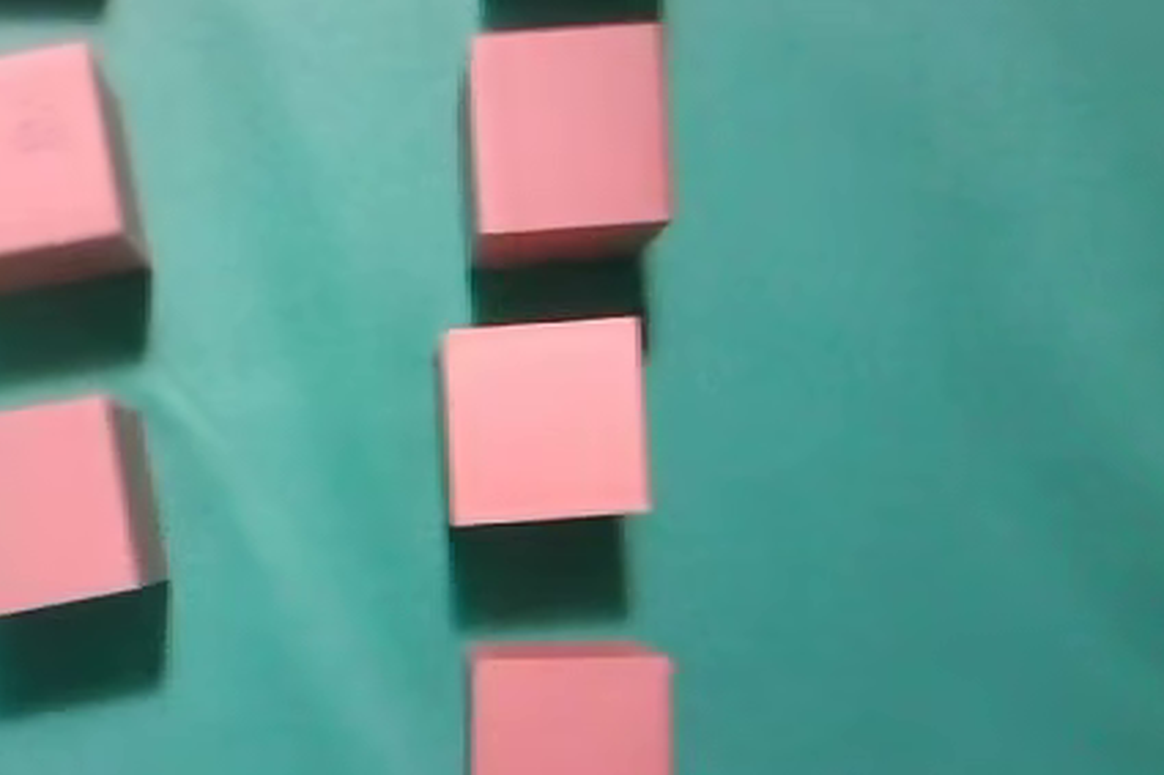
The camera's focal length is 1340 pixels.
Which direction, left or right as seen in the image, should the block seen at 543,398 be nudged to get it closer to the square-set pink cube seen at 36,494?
left
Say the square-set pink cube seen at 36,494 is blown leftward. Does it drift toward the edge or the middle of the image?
the edge
